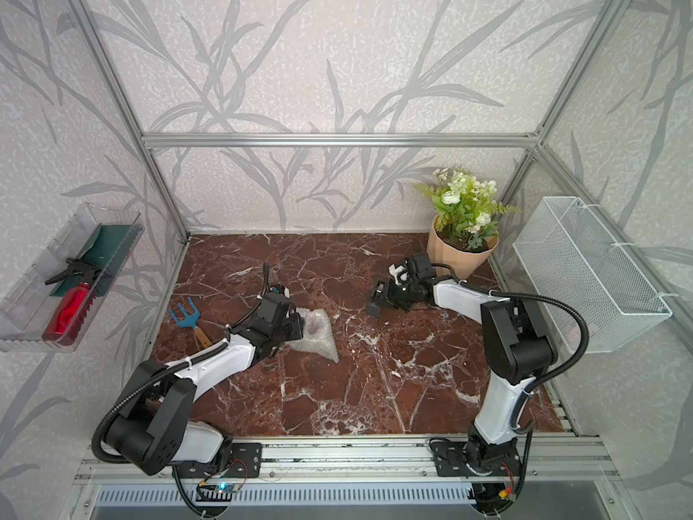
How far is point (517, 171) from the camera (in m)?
1.04
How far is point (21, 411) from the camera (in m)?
0.61
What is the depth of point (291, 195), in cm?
114.4
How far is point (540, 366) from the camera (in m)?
0.53
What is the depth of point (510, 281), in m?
1.14
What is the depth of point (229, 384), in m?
0.87
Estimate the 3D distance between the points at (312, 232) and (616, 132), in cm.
90.1
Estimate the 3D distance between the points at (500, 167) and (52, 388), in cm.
135.7
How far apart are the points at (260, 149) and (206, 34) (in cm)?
31.7
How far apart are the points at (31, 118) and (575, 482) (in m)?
1.40
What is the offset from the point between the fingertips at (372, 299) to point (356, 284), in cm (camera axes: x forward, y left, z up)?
9.7, 3.8, 3.7
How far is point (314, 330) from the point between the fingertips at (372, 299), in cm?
21.0
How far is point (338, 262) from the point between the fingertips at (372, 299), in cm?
21.9
